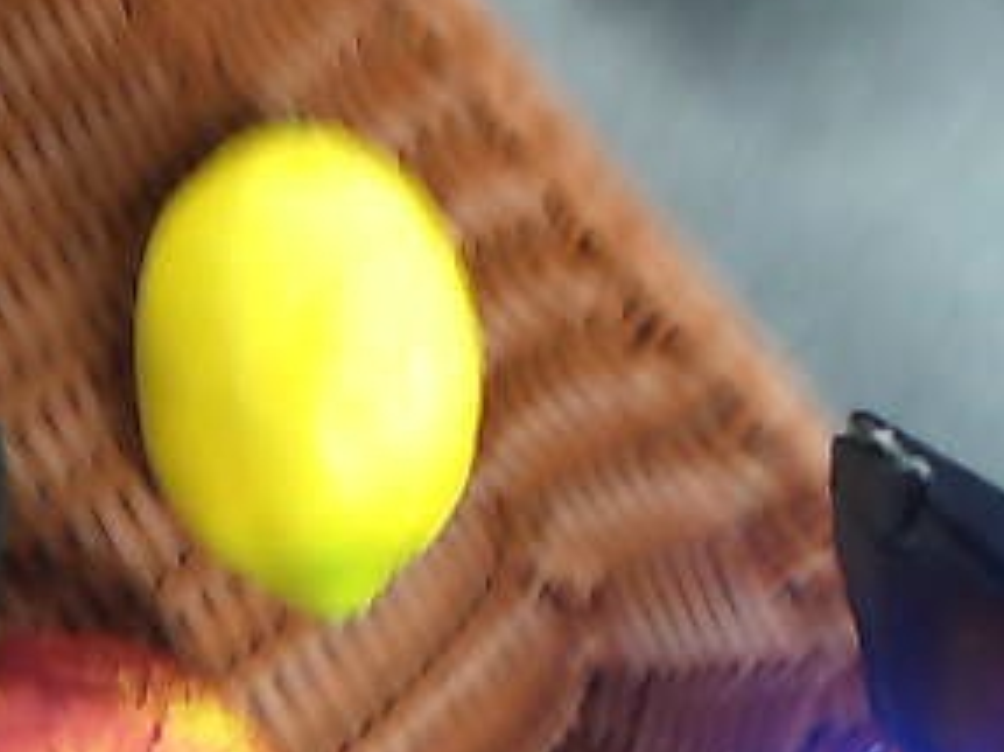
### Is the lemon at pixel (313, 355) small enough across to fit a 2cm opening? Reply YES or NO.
NO.

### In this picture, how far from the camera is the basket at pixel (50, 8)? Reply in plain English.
In camera coordinates, the basket at pixel (50, 8) has a depth of 31.2cm.

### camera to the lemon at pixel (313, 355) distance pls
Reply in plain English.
The lemon at pixel (313, 355) lies at roughly 24.3cm from the camera.

